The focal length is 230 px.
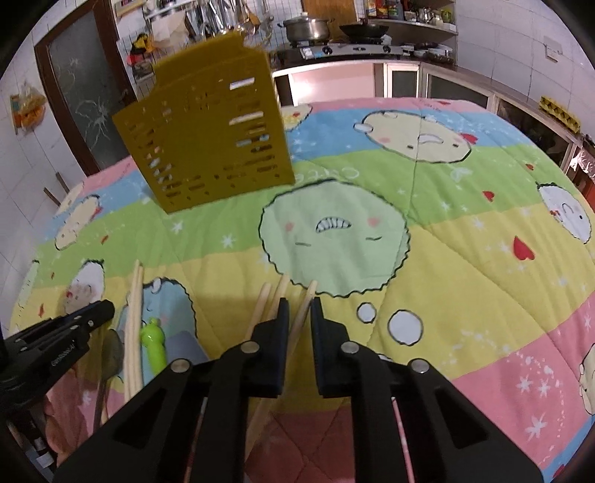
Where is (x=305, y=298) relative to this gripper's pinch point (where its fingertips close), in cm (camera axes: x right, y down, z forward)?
(0.3, -0.3, 1.0)

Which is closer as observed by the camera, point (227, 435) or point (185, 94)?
point (227, 435)

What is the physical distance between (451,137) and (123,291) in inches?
16.40

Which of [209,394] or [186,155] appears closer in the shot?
[209,394]

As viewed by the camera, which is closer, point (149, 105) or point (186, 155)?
point (149, 105)

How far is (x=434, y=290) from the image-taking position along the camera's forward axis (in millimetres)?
126

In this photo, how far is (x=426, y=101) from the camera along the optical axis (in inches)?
12.23

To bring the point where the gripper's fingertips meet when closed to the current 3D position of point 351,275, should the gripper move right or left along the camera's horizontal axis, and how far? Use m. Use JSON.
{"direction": "right", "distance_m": 0.033}

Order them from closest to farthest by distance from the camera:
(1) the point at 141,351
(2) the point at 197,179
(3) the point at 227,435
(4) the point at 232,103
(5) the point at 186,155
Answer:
1. (3) the point at 227,435
2. (1) the point at 141,351
3. (4) the point at 232,103
4. (5) the point at 186,155
5. (2) the point at 197,179

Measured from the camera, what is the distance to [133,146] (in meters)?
0.162

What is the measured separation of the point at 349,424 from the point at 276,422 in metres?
0.039

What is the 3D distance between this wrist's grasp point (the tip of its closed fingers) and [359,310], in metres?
0.035

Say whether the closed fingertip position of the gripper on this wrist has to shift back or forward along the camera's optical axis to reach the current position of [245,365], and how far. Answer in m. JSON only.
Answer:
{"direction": "back", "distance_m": 0.062}

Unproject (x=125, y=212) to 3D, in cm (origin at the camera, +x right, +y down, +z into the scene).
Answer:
(-23.3, -4.2, 24.3)

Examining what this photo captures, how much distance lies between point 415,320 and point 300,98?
3.806 feet

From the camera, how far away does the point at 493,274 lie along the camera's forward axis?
0.390 ft

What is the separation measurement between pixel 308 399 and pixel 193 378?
6.9cm

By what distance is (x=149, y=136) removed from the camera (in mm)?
158

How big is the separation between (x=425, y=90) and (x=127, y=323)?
169.4 centimetres

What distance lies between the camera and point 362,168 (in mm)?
211

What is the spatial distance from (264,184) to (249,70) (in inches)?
4.32

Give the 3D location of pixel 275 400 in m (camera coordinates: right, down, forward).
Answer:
(-0.013, 0.085, 0.103)

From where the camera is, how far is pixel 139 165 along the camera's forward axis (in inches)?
7.03

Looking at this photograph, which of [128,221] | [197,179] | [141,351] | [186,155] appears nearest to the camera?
[141,351]

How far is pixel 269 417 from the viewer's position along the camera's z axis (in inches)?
3.85

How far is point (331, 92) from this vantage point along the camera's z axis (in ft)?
3.363

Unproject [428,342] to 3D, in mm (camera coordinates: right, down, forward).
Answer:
(75, 56, 108)
